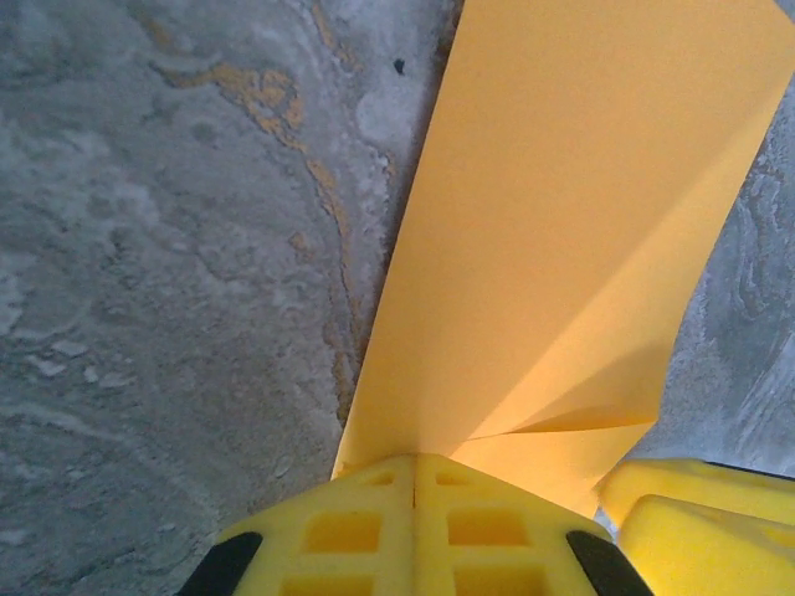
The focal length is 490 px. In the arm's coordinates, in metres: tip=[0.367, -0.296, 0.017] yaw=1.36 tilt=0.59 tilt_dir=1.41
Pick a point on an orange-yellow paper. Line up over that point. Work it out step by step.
Orange-yellow paper: pixel (598, 130)
Spot straight below the gripper: (408, 479)
Error right in the picture ≈ 0.038 m
Error up in the picture ≈ 0.061 m
Picture right, in the arm's axes = (cos(yaw), sin(yaw)) = (cos(1.36), sin(1.36)) = (0.209, 0.978)
Picture up, in the arm's axes = (-sin(yaw), cos(yaw)) = (-0.978, 0.209)
Move = error right × picture right + error up × picture up = 0.038 × (0.209, 0.978) + 0.061 × (-0.978, 0.209) = (-0.052, 0.050) m
New position = tip + move = (0.367, -0.296) + (-0.052, 0.050) = (0.315, -0.246) m
Length of the move = √((-0.052)² + 0.050²) = 0.072 m
Lined up already (within 0.02 m)? 0.072 ≥ 0.02, so no
